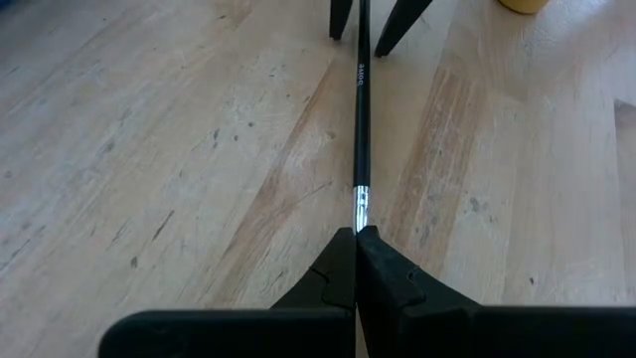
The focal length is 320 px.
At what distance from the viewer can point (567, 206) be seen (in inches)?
5.42

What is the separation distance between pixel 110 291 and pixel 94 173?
4.2cm

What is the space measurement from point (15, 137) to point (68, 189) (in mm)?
29

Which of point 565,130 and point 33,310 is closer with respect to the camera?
point 33,310

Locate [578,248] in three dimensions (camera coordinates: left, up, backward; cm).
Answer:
(-10.6, -2.7, -13.1)

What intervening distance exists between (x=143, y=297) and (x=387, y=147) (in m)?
0.105

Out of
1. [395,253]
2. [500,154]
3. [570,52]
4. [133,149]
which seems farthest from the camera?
[570,52]

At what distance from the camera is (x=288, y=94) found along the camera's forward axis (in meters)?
0.138

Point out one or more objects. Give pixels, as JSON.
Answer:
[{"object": "thin dark brush", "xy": [361, 109]}]

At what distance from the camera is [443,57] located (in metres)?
0.161

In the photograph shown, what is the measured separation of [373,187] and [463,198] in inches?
1.52

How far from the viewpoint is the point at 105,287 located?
0.101m

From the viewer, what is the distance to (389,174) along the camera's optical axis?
132mm

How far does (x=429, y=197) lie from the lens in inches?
5.14

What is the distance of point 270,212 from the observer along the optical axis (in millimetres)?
117

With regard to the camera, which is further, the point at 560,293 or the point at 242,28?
the point at 242,28

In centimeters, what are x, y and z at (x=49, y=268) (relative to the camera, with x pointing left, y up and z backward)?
(8.6, -2.7, -10.1)

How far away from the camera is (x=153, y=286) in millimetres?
103
